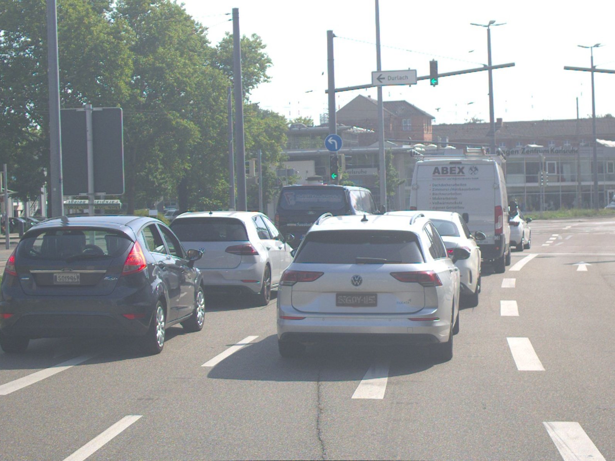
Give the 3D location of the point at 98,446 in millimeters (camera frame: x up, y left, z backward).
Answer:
(-1363, 1327, -8364)

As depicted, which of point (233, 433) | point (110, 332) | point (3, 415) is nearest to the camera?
point (233, 433)

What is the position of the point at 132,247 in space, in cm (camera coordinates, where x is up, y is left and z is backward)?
(-18, 183, -1375)

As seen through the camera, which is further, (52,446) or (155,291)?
(155,291)

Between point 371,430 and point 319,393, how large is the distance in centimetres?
190

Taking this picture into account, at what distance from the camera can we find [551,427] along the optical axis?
917cm

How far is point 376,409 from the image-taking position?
10.0 metres

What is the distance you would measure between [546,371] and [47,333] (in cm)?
493

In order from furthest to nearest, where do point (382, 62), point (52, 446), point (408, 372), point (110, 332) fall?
1. point (382, 62)
2. point (110, 332)
3. point (408, 372)
4. point (52, 446)

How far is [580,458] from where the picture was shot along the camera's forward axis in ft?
26.4

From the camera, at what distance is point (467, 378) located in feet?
38.5

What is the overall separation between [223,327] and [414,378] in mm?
5205

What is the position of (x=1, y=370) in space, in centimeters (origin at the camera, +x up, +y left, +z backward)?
(-131, 289, -1245)

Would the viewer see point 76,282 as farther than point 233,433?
Yes

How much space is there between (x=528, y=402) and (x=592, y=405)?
0.51 meters

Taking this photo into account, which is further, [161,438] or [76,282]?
[76,282]

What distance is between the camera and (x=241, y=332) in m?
16.1

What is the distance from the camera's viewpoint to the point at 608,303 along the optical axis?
20.2 m

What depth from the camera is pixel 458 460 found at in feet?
26.4

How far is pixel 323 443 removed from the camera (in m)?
8.59

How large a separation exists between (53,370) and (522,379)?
436 centimetres

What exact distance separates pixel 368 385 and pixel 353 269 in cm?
130

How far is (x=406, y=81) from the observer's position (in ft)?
143
